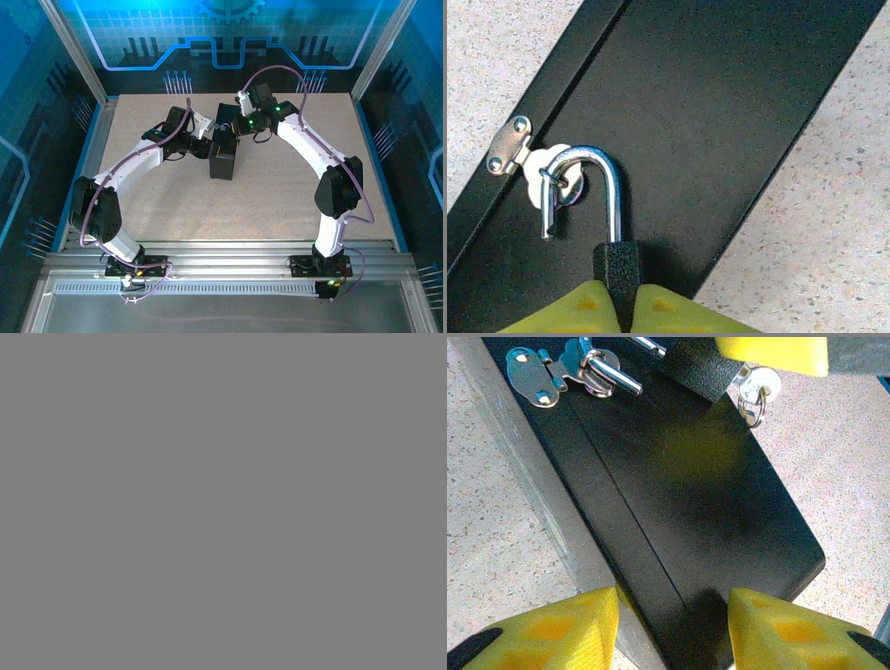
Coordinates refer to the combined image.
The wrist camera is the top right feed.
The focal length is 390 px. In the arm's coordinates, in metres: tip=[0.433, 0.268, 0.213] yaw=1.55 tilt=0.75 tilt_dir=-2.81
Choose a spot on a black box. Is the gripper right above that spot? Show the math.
Black box: pixel (731, 67)
Going straight down, the gripper lands at: (712, 271)
Offset right in the picture: about 0.028 m
Offset up in the picture: about 0.067 m
Picture right, in the arm's axes = (cos(yaw), sin(yaw)) = (cos(1.55), sin(1.55)) = (0.021, 1.000)
Picture up, in the arm's axes = (-sin(yaw), cos(yaw)) = (-1.000, 0.021)
Move = offset right * picture right + offset up * picture up = 0.028 * (0.021, 1.000) + 0.067 * (-1.000, 0.021) = (-0.066, 0.029) m
Target = tip + move = (0.433, 0.268) + (-0.066, 0.029) = (0.367, 0.297) m
Length of the move = sqrt((-0.066)^2 + 0.029^2) = 0.072 m
Lined up (within 0.02 m)? 0.072 >= 0.02, so no
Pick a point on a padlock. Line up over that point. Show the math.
Padlock: pixel (619, 262)
Going straight down, the gripper lands at: (712, 271)
Offset right in the picture: about -0.001 m
Offset up in the picture: about 0.010 m
Picture right, in the arm's axes = (cos(yaw), sin(yaw)) = (cos(1.55), sin(1.55)) = (0.021, 1.000)
Picture up, in the arm's axes = (-sin(yaw), cos(yaw)) = (-1.000, 0.021)
Move = offset right * picture right + offset up * picture up = -0.001 * (0.021, 1.000) + 0.010 * (-1.000, 0.021) = (-0.010, -0.001) m
Target = tip + move = (0.433, 0.268) + (-0.010, -0.001) = (0.423, 0.267) m
Length of the move = sqrt((-0.010)^2 + (-0.001)^2) = 0.010 m
Lined up to begin with (within 0.02 m)? 0.010 < 0.02, so yes
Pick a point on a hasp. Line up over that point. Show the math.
Hasp: pixel (509, 145)
Going straight down, the gripper lands at: (712, 271)
Offset right in the picture: about -0.047 m
Offset up in the picture: about 0.048 m
Picture right, in the arm's axes = (cos(yaw), sin(yaw)) = (cos(1.55), sin(1.55)) = (0.021, 1.000)
Picture up, in the arm's axes = (-sin(yaw), cos(yaw)) = (-1.000, 0.021)
Move = offset right * picture right + offset up * picture up = -0.047 * (0.021, 1.000) + 0.048 * (-1.000, 0.021) = (-0.049, -0.046) m
Target = tip + move = (0.433, 0.268) + (-0.049, -0.046) = (0.384, 0.222) m
Length of the move = sqrt((-0.049)^2 + (-0.046)^2) = 0.067 m
Lined up to begin with (within 0.02 m)? 0.067 >= 0.02, so no
